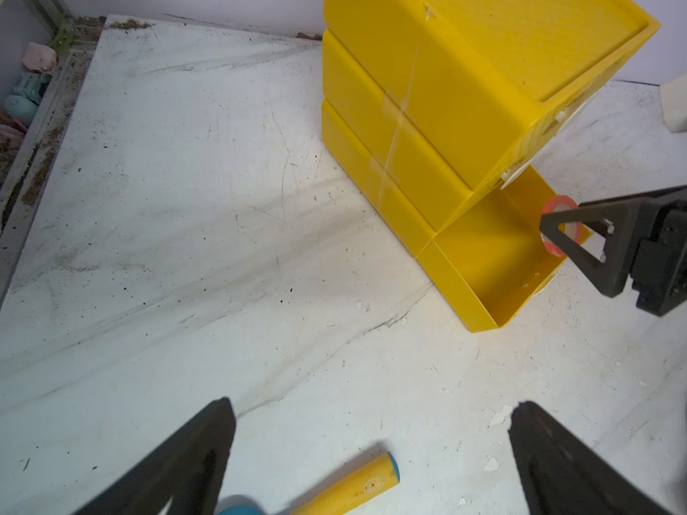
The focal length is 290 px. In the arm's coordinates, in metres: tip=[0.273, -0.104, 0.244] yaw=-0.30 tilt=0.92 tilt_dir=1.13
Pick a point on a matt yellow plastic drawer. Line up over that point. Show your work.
Matt yellow plastic drawer: pixel (487, 70)
Going straight down, the gripper lands at: (335, 405)
Gap right in the picture ≈ 0.068 m
Gap up in the picture ≈ 0.174 m
Picture right, in the arm's axes = (cos(yaw), sin(yaw)) = (cos(-0.30), sin(-0.30)) = (0.955, -0.296)
Picture up, in the arm's axes = (-sin(yaw), cos(yaw)) = (0.296, 0.955)
Move = gap right * picture right + gap up * picture up = 0.068 * (0.955, -0.296) + 0.174 * (0.296, 0.955) = (0.116, 0.146) m
Target = tip + move = (0.273, -0.104) + (0.116, 0.146) = (0.389, 0.042) m
Length of the move = sqrt(0.116^2 + 0.146^2) = 0.186 m
Lined up already (within 0.02 m)? 0.186 >= 0.02, so no
